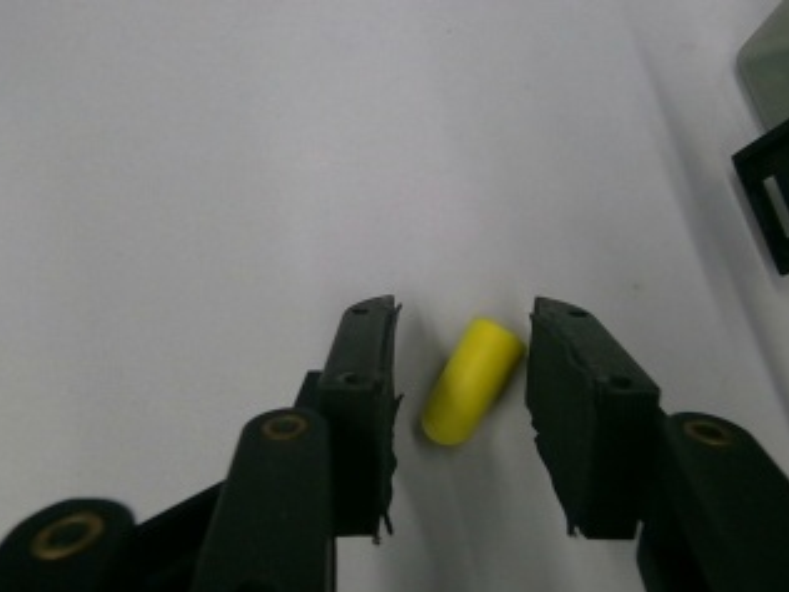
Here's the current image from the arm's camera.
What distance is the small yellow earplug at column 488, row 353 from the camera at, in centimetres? 10 centimetres
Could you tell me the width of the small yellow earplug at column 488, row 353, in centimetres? 1 centimetre
